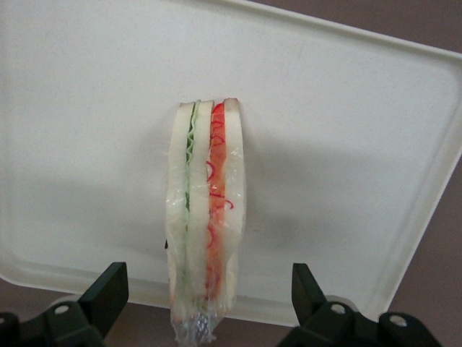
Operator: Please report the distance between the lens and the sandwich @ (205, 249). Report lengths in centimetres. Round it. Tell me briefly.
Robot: 16 centimetres or so.
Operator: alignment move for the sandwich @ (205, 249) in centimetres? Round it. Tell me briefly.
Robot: Approximately 0 centimetres left and 1 centimetre up.
